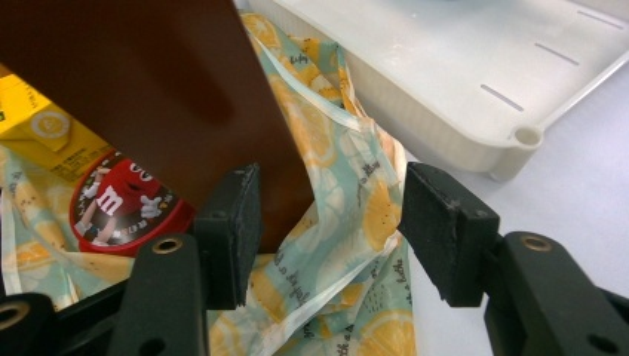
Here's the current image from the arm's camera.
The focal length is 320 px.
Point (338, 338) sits 16.2 cm from the camera.
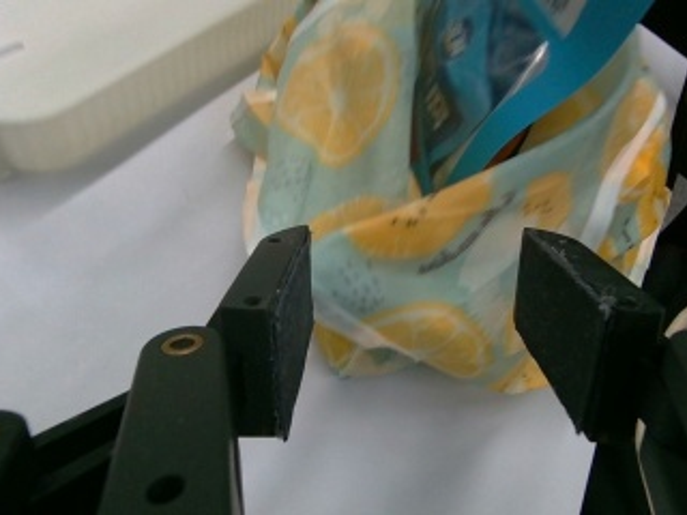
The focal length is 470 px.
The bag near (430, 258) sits 15.3 cm from the camera.
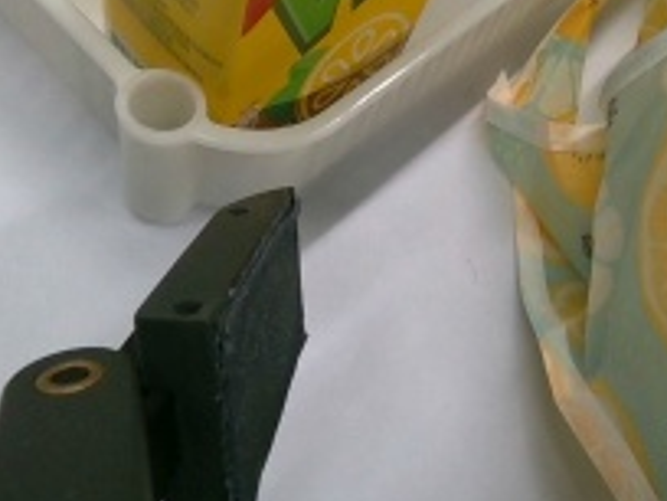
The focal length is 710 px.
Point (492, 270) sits 18.4 cm from the camera.
